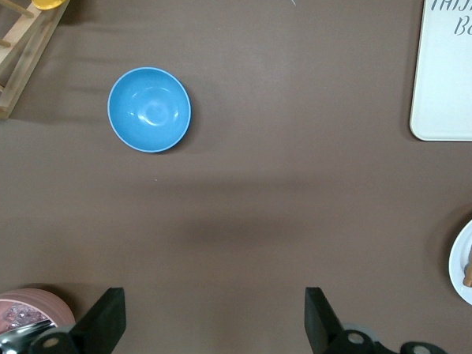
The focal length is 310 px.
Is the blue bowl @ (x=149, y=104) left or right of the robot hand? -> Left.
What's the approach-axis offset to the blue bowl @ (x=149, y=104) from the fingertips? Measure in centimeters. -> Around 37.9 centimeters.
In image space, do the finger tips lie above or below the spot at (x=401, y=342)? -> Above.
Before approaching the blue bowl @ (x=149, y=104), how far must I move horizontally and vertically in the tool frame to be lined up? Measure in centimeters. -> 13.9 centimeters to the left, then 15.8 centimeters up.
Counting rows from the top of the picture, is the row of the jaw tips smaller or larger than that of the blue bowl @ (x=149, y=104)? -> Larger.
